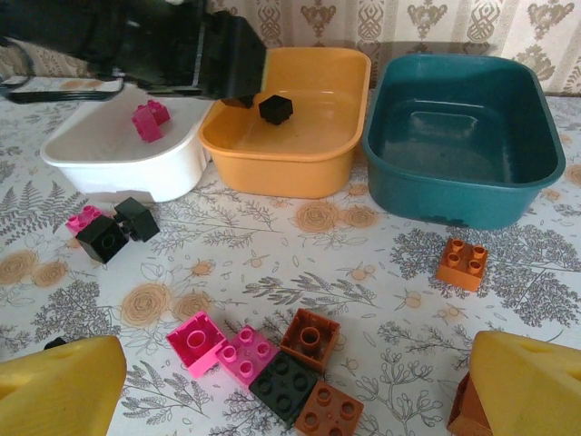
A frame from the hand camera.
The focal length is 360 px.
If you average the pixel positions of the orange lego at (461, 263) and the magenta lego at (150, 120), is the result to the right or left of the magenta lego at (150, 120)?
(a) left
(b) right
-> b
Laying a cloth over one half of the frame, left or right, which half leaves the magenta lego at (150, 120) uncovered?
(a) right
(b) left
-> a
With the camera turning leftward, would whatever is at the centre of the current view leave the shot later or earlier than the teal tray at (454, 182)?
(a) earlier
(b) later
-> b
